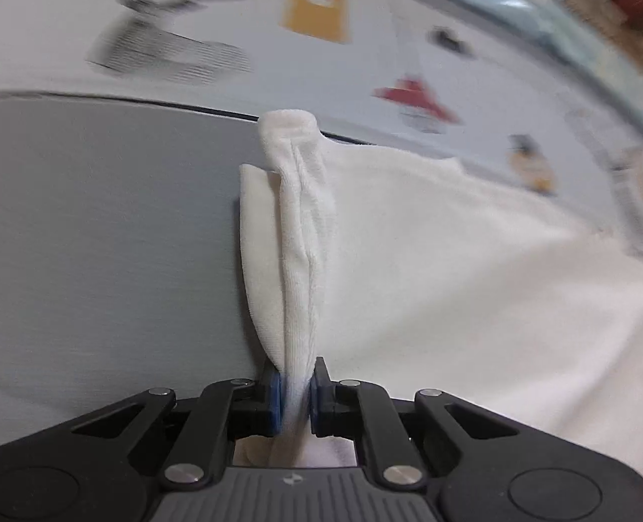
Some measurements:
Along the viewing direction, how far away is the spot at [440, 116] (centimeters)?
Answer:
30.6 centimeters.
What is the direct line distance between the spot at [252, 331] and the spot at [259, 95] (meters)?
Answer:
0.171 meters.
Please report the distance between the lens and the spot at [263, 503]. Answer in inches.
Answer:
2.0 inches.
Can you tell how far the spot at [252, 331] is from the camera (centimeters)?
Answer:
18.9 centimeters.
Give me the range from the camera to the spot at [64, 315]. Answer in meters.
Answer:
0.161 meters.
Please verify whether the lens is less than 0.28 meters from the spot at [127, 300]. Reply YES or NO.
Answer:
YES.
